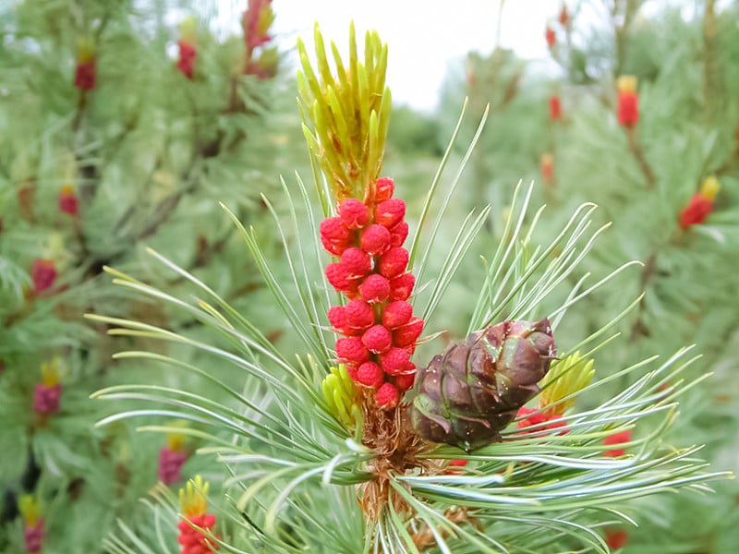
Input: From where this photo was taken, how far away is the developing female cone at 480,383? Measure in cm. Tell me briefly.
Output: Measured from the camera, the developing female cone at 480,383 is 21.8 centimetres away.
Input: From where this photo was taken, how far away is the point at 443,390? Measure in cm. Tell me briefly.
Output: Measured from the camera, the point at 443,390 is 22.5 centimetres away.
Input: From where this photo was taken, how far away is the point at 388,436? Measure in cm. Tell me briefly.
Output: Measured from the camera, the point at 388,436 is 24.3 centimetres away.
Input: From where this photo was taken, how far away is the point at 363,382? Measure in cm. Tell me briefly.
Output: Measured from the camera, the point at 363,382 is 23.0 centimetres away.
